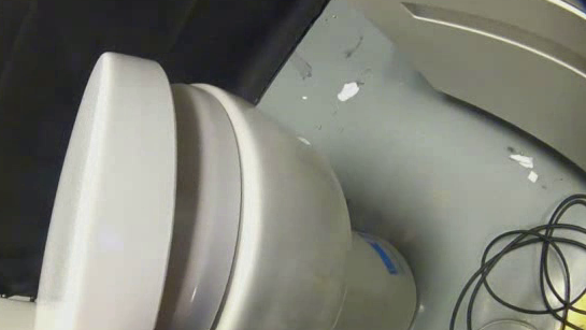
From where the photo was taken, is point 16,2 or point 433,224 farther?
point 16,2

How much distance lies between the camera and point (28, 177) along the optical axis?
83.1 centimetres

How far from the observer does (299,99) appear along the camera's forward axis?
2.863 feet

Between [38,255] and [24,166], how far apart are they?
445 millimetres

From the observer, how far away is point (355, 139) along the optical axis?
27.04 inches

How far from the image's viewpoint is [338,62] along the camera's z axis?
2.599 feet

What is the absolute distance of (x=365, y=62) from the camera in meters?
0.721

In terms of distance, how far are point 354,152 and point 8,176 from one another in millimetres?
947

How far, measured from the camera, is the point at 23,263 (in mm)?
955

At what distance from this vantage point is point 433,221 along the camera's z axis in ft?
1.669

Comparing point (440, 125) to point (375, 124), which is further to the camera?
point (375, 124)

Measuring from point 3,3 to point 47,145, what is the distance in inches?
19.73

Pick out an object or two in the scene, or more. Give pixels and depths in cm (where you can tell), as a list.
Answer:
- bowl (286, 248)
- seat (197, 227)
- grey floor (442, 162): 53.1 cm

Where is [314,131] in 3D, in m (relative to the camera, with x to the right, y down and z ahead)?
(0.051, -0.085, 0.790)

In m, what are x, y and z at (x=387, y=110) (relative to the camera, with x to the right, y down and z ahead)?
(0.185, -0.120, 0.645)

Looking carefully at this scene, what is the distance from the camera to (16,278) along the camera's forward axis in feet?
3.176

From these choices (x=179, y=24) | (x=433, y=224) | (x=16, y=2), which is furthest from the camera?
(x=179, y=24)

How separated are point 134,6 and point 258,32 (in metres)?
0.354
